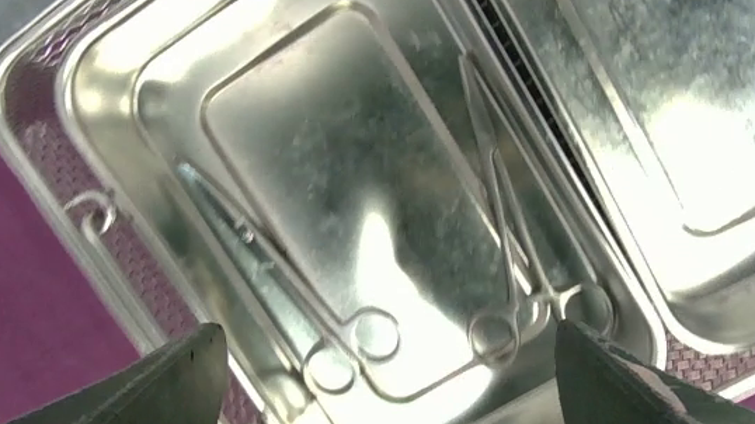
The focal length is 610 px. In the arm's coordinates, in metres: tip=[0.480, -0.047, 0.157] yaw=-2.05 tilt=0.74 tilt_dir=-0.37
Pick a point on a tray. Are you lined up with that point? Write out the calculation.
Tray: pixel (747, 54)
Spot straight below the gripper: (417, 256)
Error right in the picture: about 0.140 m
Error up in the picture: about 0.089 m
Picture right, in the arm's axes = (cos(yaw), sin(yaw)) = (cos(-2.05), sin(-2.05)) = (-0.461, -0.887)
Picture up, in the arm's axes = (-sin(yaw), cos(yaw)) = (0.887, -0.461)
Move = error right * picture right + error up * picture up = 0.140 * (-0.461, -0.887) + 0.089 * (0.887, -0.461) = (0.014, -0.165) m
Target = tip + move = (0.480, -0.047) + (0.014, -0.165) = (0.494, -0.212) m
Length of the move = sqrt(0.014^2 + (-0.165)^2) = 0.166 m
Lined up (within 0.02 m)? 0.166 >= 0.02, so no
